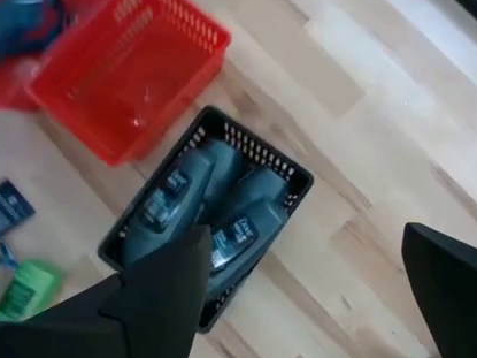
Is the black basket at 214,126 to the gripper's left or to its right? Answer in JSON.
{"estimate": "left"}
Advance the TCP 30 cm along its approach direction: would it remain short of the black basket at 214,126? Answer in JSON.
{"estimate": false}
